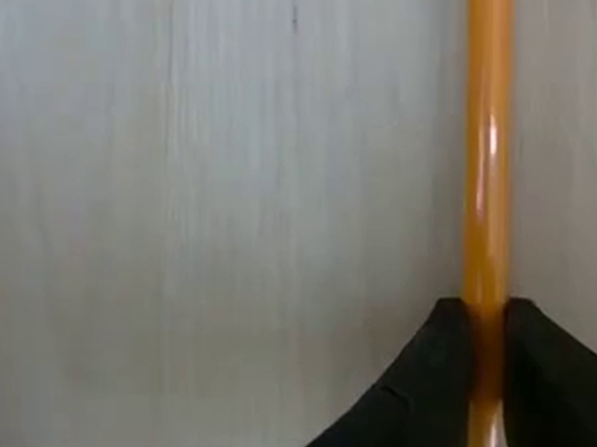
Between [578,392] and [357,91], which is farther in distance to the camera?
[357,91]

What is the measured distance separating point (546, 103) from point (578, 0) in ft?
0.050

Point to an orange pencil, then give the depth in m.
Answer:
[483,121], 0.089 m

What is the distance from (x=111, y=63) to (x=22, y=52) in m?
0.014

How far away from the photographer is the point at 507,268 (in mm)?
91

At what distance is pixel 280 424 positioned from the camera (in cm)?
10.0

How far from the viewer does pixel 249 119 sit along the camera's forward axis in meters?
0.097

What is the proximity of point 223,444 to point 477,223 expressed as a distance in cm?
5.2

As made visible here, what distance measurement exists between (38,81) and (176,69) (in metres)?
0.021

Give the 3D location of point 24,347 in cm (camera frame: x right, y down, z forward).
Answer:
(-4.2, 1.9, 10.7)

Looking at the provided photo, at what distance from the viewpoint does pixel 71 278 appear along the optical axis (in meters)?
0.105

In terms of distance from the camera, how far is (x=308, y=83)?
0.094m

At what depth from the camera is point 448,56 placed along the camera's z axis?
0.295ft

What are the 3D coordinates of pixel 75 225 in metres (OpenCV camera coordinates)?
(-0.033, 0.000, 0.104)

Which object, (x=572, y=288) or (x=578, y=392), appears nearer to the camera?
(x=578, y=392)

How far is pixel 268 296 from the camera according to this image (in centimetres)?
9.9

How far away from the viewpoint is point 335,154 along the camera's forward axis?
95 mm
